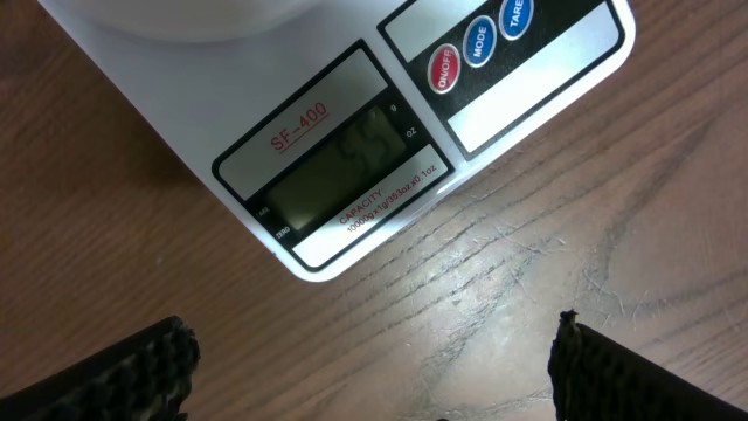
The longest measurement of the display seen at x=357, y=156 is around 2 in.
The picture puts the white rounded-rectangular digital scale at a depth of 5 in.
